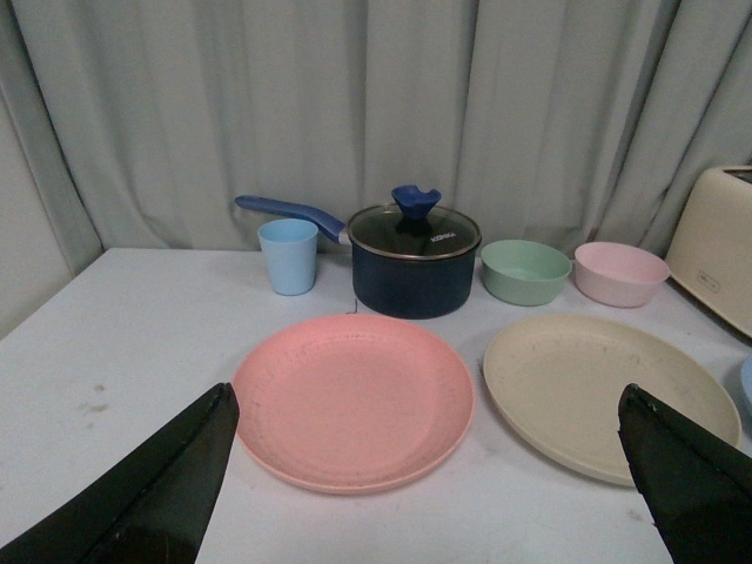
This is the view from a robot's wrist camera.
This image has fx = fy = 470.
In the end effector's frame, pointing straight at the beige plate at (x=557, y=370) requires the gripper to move down.
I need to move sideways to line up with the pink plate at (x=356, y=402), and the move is 27 mm left.
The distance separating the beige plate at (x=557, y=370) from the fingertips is 438 mm.
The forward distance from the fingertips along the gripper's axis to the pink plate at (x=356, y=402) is 260 mm.
